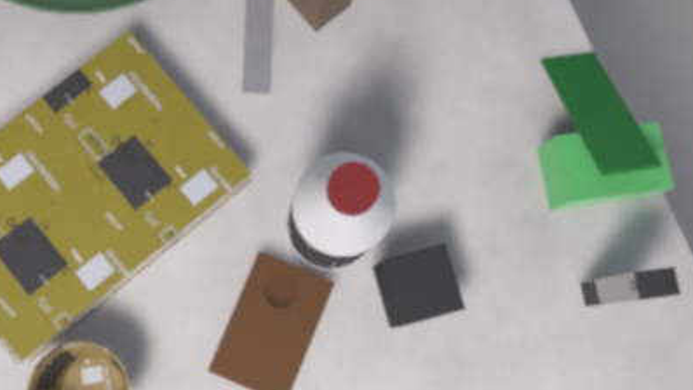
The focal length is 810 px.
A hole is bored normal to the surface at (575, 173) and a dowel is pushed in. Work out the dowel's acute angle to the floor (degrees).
about 90°
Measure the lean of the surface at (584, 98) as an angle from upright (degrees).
about 61°
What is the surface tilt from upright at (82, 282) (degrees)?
about 90°
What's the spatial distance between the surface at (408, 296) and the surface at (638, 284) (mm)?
about 149 millimetres
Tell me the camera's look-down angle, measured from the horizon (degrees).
about 78°
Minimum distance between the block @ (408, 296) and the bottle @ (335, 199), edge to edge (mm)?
about 11 millimetres
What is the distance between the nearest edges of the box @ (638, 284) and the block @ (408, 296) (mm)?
about 102 millimetres
